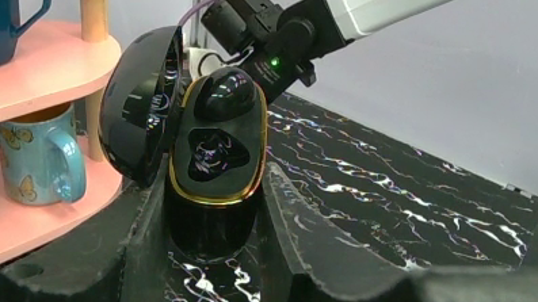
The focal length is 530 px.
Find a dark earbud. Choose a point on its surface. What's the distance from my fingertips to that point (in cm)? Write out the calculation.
Where the fingertips would meet: at (212, 173), depth ≈ 14.9 cm
Dark earbud: at (226, 96), depth ≈ 13.6 cm
Forward = object depth - fingertip depth = 13.6 - 14.9 = -1.3 cm
Right of the fingertips ≈ 0.4 cm
Down from the fingertips ≈ -2.1 cm
Straight-line distance = √(forward² + right² + down²) = √((-1.3)² + 0.4² + (-2.1)²) = 2.5 cm
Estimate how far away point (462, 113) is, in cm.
82.5
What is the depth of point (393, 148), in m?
0.811
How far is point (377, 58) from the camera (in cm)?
88.4
